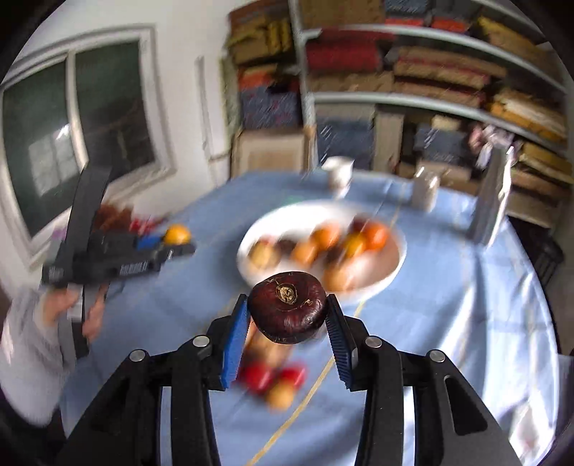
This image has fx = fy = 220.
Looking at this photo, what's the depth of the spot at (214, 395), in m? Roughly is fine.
0.19 metres.
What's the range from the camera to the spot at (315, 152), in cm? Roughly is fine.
139 centimetres.
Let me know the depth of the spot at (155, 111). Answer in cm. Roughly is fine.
105 centimetres.
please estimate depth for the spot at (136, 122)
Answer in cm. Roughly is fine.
100 centimetres.
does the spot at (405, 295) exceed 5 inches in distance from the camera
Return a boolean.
True
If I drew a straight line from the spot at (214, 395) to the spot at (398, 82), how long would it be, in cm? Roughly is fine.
146 centimetres.
